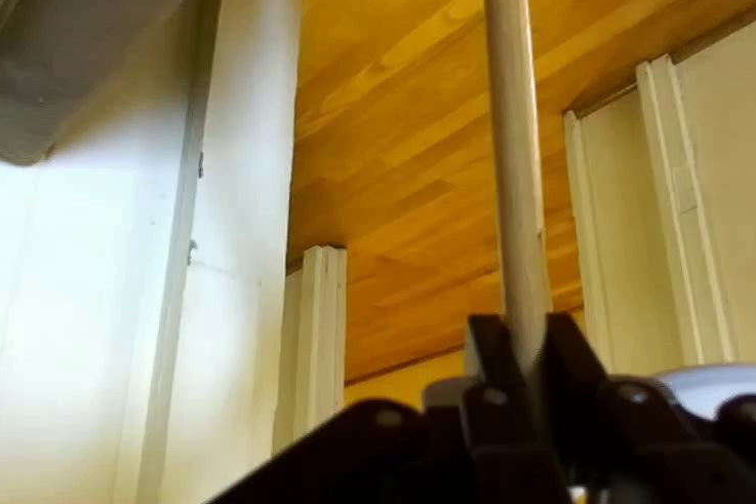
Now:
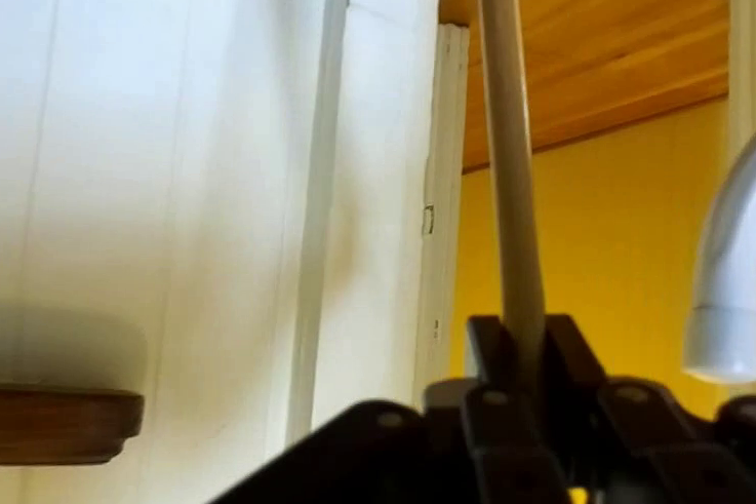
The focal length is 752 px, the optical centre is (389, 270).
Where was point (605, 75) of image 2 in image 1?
[477, 289]
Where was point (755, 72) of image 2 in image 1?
[605, 291]
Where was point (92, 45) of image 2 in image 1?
out of view
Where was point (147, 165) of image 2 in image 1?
out of view
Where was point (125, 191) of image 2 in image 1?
out of view
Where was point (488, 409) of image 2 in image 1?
on the gripper
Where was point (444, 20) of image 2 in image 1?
[322, 241]
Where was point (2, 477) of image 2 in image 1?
out of view
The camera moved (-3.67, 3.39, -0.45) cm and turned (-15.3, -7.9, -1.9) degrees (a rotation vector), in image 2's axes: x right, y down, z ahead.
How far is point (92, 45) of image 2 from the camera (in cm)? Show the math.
In image 1: out of view, so can't triangulate
Depth by eye ≈ 46.7 cm
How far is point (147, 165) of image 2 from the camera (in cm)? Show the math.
In image 1: out of view, so can't triangulate
Depth by eye ≈ 47.8 cm
